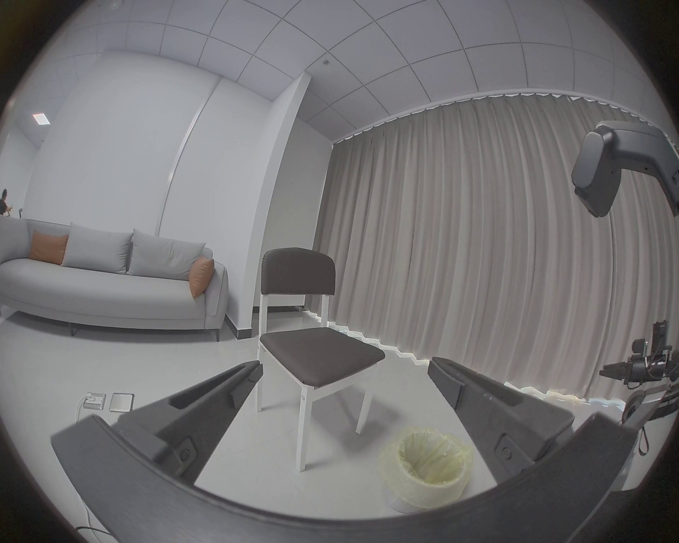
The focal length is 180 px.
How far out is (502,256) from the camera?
118.6cm

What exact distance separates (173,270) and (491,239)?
9.184 feet

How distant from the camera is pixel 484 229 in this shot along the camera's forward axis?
1279 millimetres

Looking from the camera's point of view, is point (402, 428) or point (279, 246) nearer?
point (402, 428)

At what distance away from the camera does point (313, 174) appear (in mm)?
2627

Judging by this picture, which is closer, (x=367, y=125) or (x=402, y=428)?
(x=402, y=428)

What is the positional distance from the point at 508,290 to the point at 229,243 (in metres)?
2.574

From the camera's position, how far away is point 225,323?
64.68 inches

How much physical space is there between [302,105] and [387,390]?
3.371 m

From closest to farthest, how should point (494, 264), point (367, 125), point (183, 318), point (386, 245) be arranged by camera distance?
point (183, 318) < point (494, 264) < point (386, 245) < point (367, 125)

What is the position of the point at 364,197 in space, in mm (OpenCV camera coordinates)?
(317, -968, 2241)

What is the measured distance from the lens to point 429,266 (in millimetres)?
1632

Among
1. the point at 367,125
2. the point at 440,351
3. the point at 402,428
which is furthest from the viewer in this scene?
the point at 367,125

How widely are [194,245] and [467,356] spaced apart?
105.63 inches

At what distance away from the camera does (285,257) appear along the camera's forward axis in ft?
2.448

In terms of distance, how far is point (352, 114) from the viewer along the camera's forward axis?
2106 mm

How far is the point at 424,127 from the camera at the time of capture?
171.6 centimetres

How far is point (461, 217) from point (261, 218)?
5.754 ft

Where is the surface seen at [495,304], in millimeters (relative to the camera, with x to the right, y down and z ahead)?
(1255, 255, 1195)

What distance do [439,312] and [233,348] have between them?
1760mm

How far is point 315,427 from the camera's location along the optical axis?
0.687 m

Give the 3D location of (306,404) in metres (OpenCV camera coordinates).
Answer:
(-0.093, 0.369, 0.442)

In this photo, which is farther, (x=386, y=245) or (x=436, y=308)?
(x=386, y=245)
